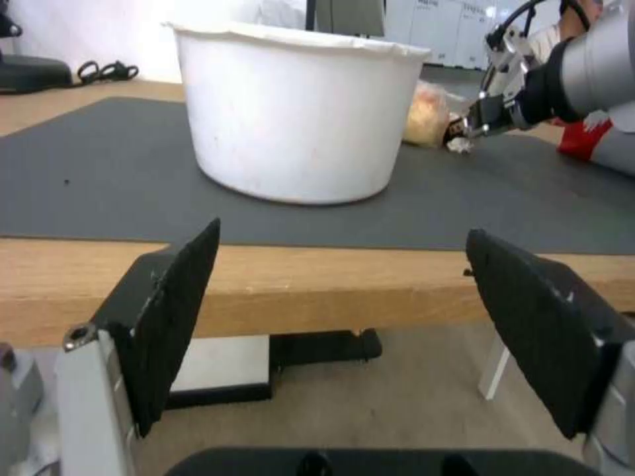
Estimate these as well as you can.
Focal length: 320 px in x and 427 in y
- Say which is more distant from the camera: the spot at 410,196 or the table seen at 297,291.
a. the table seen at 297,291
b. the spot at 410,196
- b
